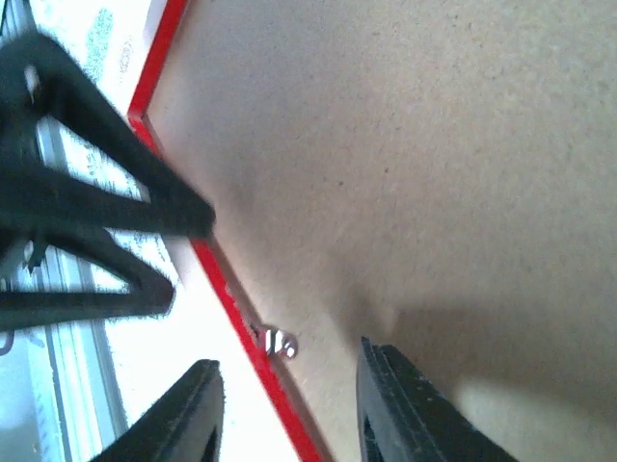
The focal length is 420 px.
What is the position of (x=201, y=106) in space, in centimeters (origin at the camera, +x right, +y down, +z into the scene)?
(-4.6, -5.3, 17.4)

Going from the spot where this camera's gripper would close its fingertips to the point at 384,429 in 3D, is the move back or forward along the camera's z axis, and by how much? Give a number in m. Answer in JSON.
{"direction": "back", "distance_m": 0.021}

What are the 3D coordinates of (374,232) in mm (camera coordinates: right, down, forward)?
(17, 0, 111)

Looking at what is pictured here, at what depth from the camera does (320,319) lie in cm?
12.3

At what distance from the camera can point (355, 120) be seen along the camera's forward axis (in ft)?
0.381

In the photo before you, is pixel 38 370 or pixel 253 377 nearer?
pixel 253 377

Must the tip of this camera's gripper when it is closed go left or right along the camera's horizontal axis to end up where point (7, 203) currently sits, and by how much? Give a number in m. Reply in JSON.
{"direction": "left", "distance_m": 0.067}

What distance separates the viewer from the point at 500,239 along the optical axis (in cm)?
8.9

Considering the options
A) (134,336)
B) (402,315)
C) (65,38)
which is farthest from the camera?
(65,38)

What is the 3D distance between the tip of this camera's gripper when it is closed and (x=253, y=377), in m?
0.050

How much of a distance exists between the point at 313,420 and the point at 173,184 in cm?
8.5

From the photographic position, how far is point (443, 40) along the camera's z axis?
0.324 feet

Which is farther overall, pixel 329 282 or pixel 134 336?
pixel 134 336

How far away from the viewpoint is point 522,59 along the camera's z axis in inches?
3.43

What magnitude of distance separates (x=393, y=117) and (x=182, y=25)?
131 millimetres

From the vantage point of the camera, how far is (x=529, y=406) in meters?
0.086

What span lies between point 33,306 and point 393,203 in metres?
0.119

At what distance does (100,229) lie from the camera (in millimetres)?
108

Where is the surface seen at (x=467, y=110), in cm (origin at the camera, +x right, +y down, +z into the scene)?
(3.5, -2.7, 9.5)

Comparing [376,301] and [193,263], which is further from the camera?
[193,263]

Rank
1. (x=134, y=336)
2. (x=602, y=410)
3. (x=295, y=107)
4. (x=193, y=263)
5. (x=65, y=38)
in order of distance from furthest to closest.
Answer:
(x=65, y=38)
(x=134, y=336)
(x=193, y=263)
(x=295, y=107)
(x=602, y=410)

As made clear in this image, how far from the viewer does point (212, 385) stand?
78mm

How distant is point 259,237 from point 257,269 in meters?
0.011

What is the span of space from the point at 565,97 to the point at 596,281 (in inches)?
1.40

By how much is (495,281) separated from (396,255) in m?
0.024

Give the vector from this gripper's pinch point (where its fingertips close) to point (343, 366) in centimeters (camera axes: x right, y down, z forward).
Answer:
(1.4, 0.3, 2.2)

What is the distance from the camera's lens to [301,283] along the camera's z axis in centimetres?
12.9
